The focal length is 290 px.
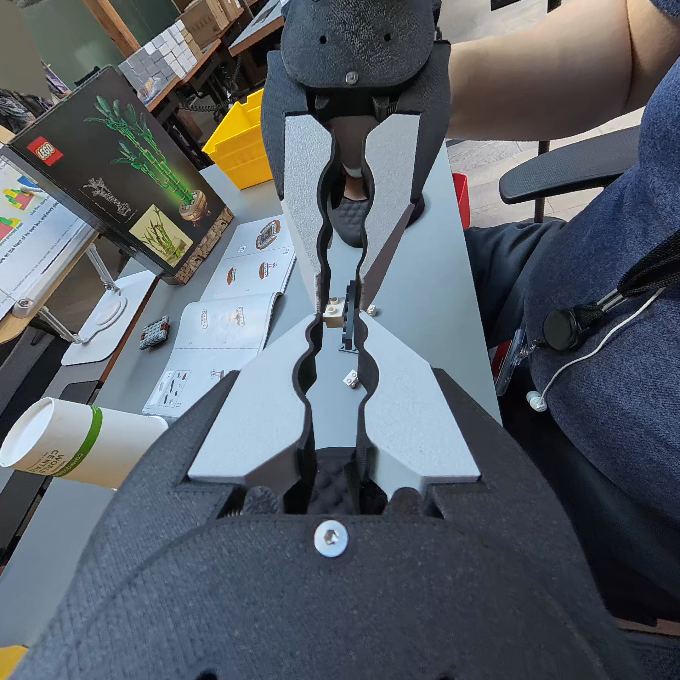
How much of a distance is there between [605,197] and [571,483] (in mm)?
243

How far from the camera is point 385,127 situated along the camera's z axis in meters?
0.139

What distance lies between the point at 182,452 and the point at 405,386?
63mm

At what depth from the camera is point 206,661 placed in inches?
1.51

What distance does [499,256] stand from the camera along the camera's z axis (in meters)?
0.382

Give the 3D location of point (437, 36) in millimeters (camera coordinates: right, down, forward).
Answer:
(61, -189, 178)

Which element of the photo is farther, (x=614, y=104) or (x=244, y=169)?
(x=244, y=169)

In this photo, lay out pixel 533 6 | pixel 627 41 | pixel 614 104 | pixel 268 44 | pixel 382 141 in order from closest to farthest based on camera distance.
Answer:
pixel 382 141
pixel 627 41
pixel 614 104
pixel 268 44
pixel 533 6

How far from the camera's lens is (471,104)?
24.3 cm

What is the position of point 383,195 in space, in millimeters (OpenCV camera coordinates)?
(21, -72, 141)

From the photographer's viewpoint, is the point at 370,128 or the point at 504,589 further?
the point at 370,128

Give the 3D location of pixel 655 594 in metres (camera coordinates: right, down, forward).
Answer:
(0.258, 0.209, 0.234)

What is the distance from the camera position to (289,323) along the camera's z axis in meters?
0.382

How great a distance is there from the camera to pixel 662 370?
16.0 centimetres

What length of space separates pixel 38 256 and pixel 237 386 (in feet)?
1.880

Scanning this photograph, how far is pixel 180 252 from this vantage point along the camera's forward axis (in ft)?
1.721

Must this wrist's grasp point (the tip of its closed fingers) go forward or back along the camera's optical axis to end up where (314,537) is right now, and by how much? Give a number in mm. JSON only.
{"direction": "back", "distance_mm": 102}

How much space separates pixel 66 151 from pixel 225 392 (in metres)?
0.520

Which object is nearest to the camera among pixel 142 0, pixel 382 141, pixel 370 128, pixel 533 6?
pixel 382 141

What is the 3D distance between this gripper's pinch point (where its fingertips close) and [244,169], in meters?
0.620

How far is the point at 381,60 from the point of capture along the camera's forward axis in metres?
0.133

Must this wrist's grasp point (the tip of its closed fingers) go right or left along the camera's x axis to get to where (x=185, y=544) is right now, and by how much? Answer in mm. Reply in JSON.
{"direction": "left", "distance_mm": 26}

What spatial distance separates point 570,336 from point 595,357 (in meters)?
0.020

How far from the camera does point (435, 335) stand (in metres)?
0.292

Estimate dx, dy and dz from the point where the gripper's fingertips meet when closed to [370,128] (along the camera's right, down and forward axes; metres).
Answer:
(0.018, -0.104, 0.007)

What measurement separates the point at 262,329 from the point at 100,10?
17.151 feet
